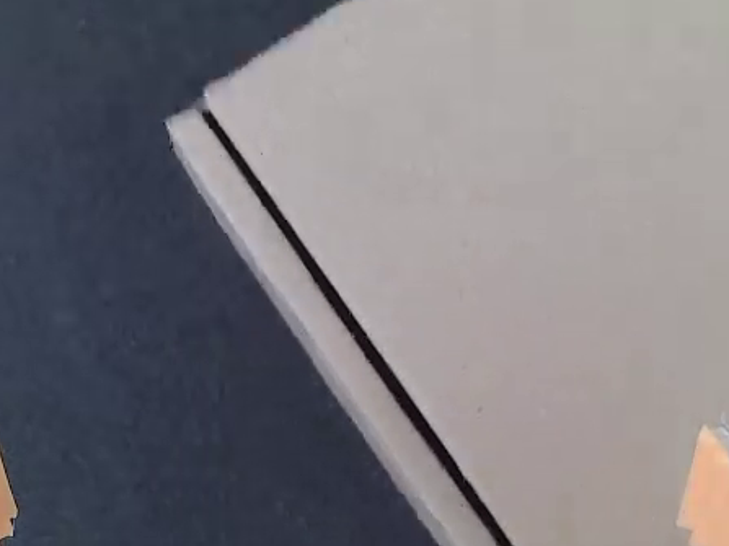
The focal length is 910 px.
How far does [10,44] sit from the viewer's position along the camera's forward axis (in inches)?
9.51

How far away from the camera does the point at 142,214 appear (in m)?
0.238

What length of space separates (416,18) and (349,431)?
115 mm

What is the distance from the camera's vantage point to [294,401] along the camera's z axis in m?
0.234

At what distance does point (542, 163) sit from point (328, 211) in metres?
0.040

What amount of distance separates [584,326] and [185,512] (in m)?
0.124

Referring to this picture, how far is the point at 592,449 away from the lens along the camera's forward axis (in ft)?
0.504

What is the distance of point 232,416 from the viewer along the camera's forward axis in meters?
0.232

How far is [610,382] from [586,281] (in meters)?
0.019

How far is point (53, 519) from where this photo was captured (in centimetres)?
22.5

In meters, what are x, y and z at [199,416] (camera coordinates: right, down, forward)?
(-0.043, 0.038, 0.232)

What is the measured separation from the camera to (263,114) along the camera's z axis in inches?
6.21

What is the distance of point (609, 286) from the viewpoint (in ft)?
0.522

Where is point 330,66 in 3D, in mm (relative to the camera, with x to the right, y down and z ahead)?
(-6, -38, 160)

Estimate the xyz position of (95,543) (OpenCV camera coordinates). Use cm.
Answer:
(-7.3, 7.3, 22.5)

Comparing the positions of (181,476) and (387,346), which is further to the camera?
(181,476)

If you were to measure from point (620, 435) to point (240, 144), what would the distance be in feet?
0.281

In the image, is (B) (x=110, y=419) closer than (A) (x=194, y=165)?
No

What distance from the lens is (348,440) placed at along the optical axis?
0.234 meters

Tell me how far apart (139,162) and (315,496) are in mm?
102

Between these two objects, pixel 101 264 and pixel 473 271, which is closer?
pixel 473 271
